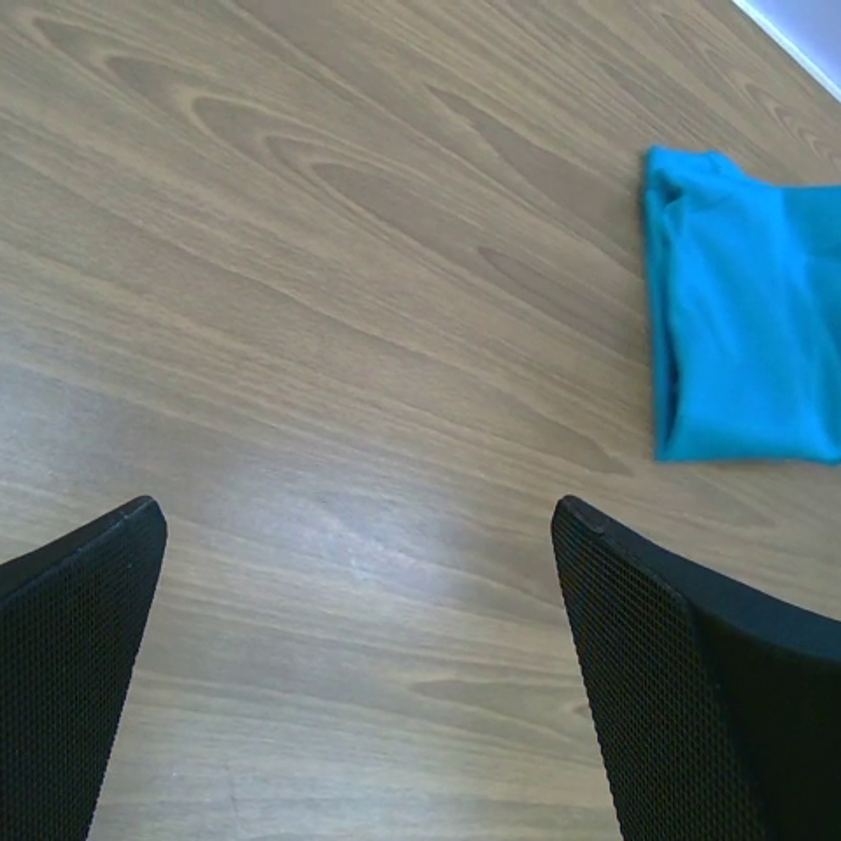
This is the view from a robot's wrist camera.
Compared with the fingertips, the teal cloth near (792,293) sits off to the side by 29.0 cm to the right.
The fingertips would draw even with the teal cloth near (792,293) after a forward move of 29.2 cm.
